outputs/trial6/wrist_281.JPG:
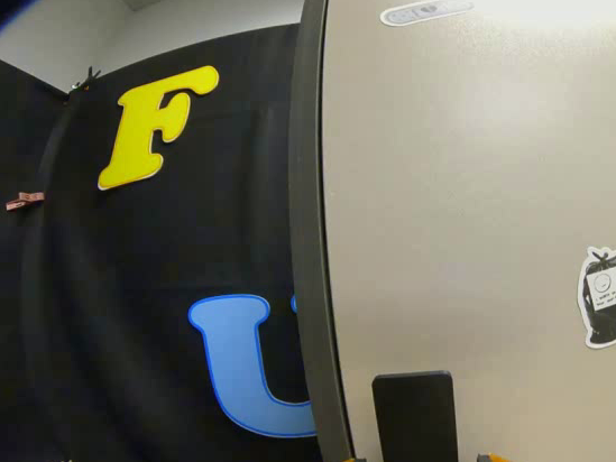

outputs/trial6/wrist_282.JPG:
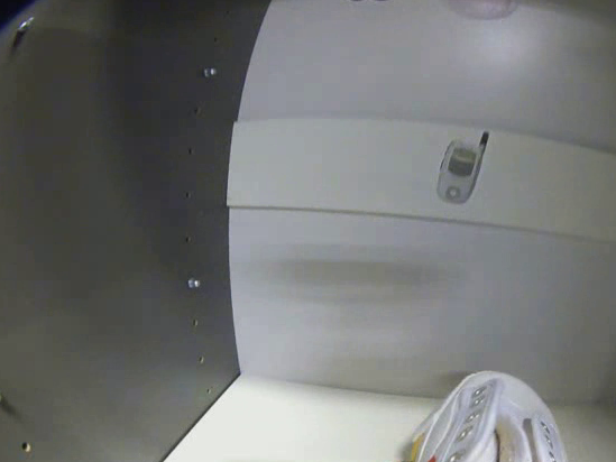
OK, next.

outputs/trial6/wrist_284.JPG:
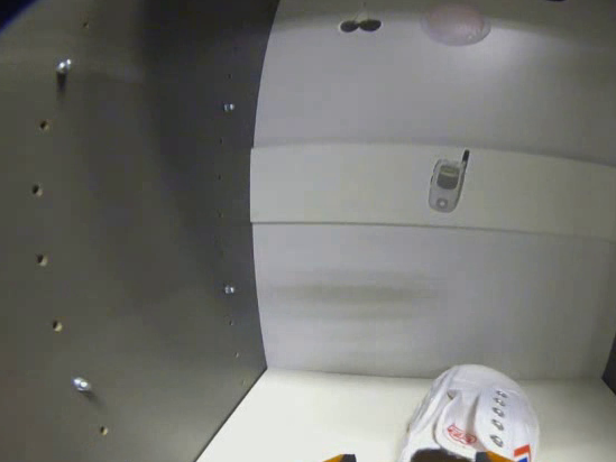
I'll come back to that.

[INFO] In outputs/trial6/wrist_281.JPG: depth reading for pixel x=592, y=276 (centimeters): 12.2
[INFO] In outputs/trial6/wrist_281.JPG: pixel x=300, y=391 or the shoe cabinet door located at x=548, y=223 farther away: pixel x=300, y=391
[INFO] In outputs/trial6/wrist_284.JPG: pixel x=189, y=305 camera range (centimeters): 25.0
